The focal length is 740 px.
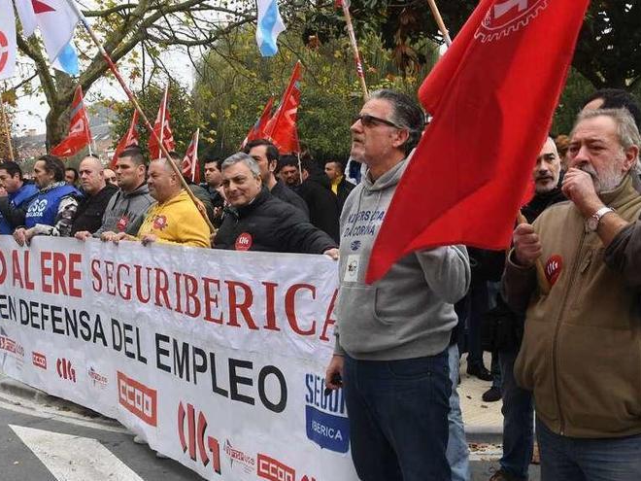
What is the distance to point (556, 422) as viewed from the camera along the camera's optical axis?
2379 mm

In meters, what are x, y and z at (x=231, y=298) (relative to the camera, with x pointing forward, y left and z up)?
(4.01, 0.49, -0.32)

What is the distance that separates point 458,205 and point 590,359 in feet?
2.09

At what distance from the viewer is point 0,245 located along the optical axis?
6.71m

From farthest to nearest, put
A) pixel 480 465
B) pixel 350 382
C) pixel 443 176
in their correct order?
1. pixel 480 465
2. pixel 350 382
3. pixel 443 176

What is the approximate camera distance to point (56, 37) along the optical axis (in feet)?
21.1

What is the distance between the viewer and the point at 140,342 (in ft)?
16.0

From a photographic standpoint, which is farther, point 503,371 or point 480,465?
point 480,465

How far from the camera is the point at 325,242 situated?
4.01 m

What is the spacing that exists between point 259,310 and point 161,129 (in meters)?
4.88

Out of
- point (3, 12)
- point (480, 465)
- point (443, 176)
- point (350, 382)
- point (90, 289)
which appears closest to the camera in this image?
point (443, 176)

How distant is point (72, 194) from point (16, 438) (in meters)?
2.58

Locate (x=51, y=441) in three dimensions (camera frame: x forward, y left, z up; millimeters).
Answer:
(5114, 1887, -1413)

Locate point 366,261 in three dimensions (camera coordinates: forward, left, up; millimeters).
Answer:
(2650, -165, -77)

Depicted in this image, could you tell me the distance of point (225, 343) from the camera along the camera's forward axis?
13.3ft

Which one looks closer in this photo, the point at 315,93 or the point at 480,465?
the point at 480,465

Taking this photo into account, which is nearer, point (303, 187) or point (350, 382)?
point (350, 382)

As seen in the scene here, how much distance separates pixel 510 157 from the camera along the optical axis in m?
2.03

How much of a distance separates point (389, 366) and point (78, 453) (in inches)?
121

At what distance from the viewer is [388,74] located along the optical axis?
26710 millimetres

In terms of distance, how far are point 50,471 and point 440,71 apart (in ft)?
12.0

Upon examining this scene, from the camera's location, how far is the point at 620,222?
6.92 ft

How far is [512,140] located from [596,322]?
63 cm
